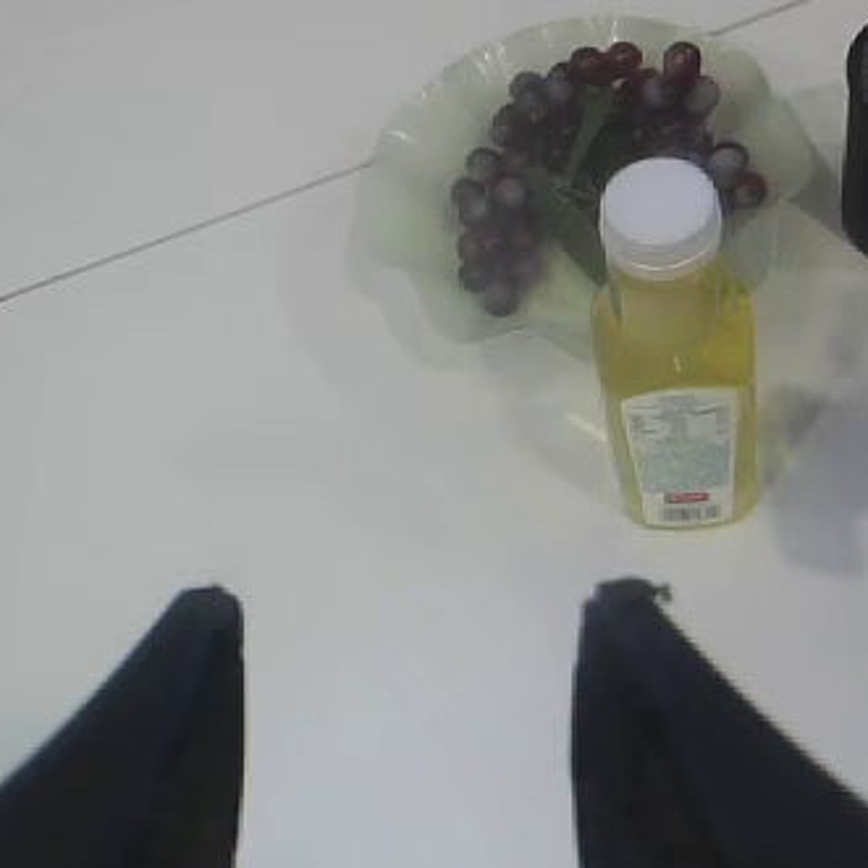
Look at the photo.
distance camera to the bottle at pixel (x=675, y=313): 18 in
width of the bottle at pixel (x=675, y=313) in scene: 2 in
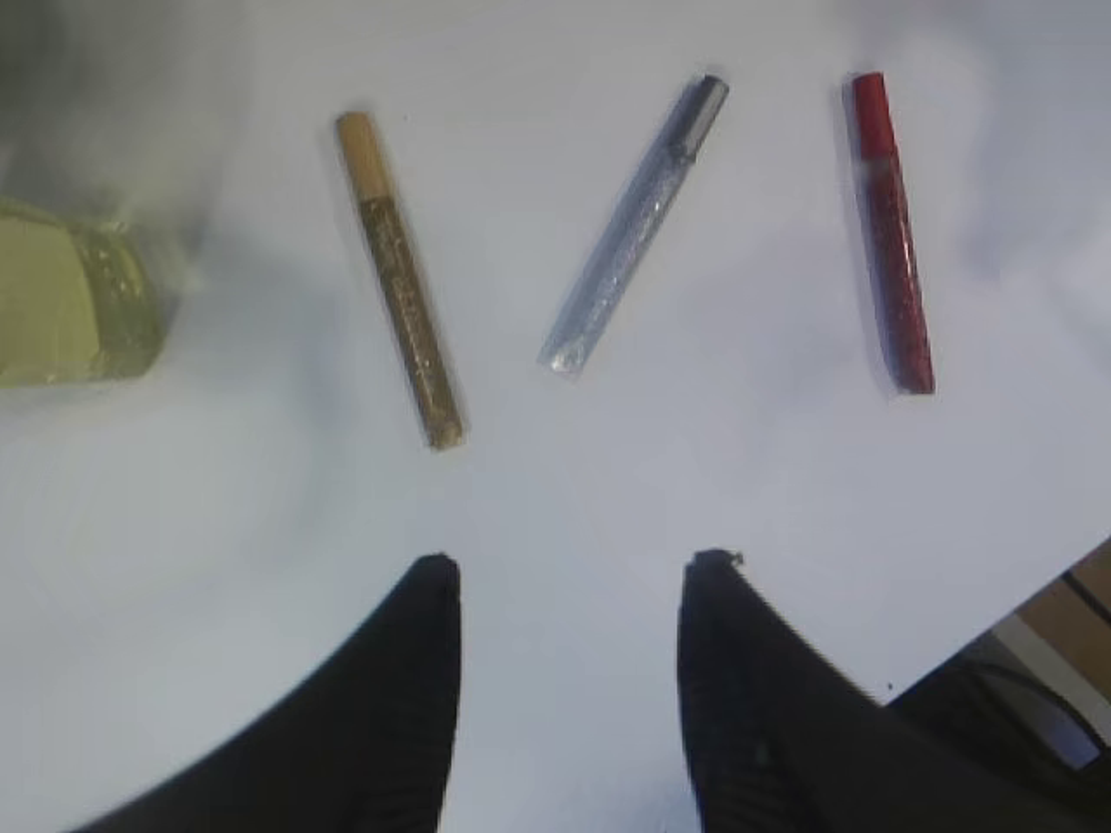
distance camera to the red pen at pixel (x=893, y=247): 14 in
